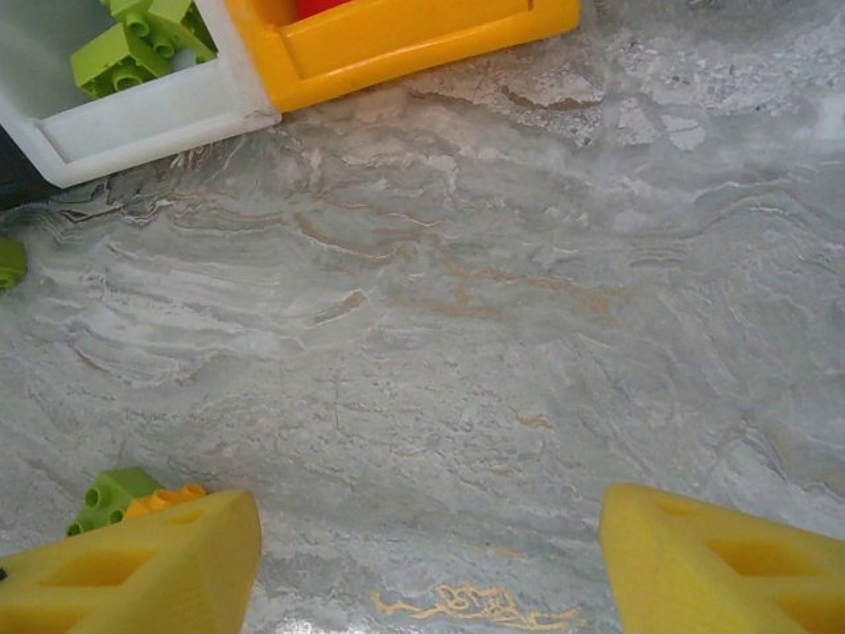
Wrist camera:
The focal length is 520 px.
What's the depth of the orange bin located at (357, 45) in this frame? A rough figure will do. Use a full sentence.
From the lens, the orange bin located at (357, 45) is about 19 centimeters away.

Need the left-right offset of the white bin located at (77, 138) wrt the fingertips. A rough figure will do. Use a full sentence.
The arm's lateral step to align the jaws with the white bin located at (77, 138) is 15 centimeters left.

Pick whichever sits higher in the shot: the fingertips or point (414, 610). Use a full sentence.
The fingertips are higher in the shot.

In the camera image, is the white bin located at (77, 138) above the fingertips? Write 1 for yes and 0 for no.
1.

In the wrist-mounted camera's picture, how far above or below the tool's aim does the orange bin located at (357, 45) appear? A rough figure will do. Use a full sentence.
The gripper's vertical error to the orange bin located at (357, 45), expressed in its own frame, is 8 centimeters up.

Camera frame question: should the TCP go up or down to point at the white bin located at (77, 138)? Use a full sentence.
Seen from the hand camera, aiming at the white bin located at (77, 138) calls for a shift up.

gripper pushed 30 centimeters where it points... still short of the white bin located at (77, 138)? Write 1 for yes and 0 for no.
0

